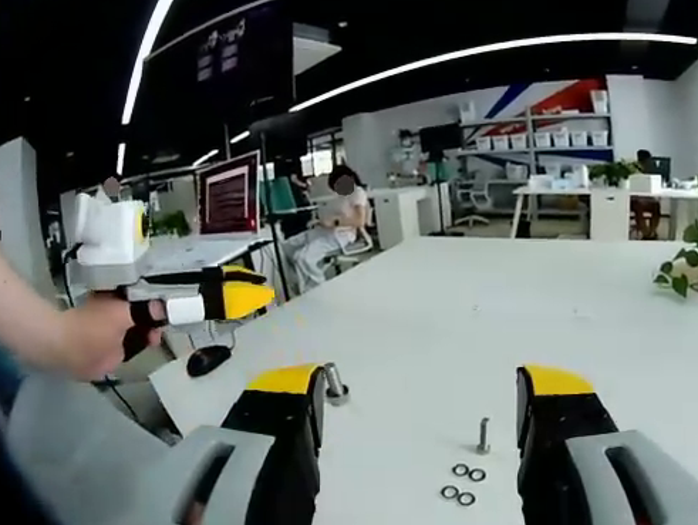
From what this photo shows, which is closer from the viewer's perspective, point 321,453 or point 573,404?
point 573,404

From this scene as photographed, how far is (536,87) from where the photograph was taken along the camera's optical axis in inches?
165.12

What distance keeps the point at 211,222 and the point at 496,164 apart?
5678mm

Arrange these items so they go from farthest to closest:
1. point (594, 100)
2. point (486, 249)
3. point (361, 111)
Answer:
1. point (361, 111)
2. point (594, 100)
3. point (486, 249)

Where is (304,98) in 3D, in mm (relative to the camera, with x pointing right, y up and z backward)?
(-895, 2823, -4714)

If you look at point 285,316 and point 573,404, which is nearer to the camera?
point 573,404

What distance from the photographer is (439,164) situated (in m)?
4.620

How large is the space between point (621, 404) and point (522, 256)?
2.258 feet

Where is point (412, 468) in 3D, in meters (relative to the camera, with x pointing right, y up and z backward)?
(0.056, -0.228, -0.268)

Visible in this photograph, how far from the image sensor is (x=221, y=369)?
0.515m

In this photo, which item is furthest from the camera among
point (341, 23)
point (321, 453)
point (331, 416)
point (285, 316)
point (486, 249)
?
point (341, 23)

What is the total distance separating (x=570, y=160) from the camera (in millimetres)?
4202

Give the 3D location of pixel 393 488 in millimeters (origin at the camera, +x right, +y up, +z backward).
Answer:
(30, -238, -247)

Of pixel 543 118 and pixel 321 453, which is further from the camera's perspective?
pixel 543 118

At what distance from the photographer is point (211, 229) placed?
0.960m

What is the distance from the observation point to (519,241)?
1022mm

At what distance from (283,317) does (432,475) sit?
52.7cm

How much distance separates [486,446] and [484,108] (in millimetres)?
6291

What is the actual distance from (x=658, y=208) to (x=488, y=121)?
375.2 centimetres

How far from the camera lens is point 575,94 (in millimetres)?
3749

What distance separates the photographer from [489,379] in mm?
382

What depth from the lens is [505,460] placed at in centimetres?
24.2

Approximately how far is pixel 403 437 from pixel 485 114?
625.3 cm
